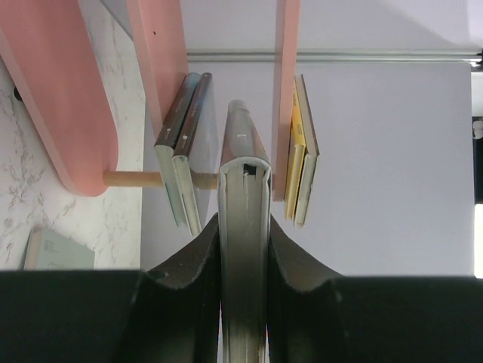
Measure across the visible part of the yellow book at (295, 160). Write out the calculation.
Physical size ≈ 16.7 cm
Opposite edges: (291, 219), (300, 107)
Size in pixels = √((300 - 291)² + (219 - 107)²) = 112 px
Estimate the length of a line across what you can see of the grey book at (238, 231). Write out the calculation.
Physical size ≈ 1.7 cm
Opposite edges: (219, 231), (269, 231)
Size in pixels = 269 - 219 = 50 px
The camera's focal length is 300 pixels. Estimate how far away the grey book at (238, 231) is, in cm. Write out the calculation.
Distance from the camera = focal length × physical size / size in pixels = 300 × 1.7 / 50 = 10.2 cm
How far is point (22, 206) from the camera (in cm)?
39.9
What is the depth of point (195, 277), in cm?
7.4
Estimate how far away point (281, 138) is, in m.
0.394
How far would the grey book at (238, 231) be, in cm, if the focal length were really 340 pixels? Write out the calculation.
Distance from the camera = focal length × physical size / size in pixels = 340 × 1.7 / 50 = 11.6 cm
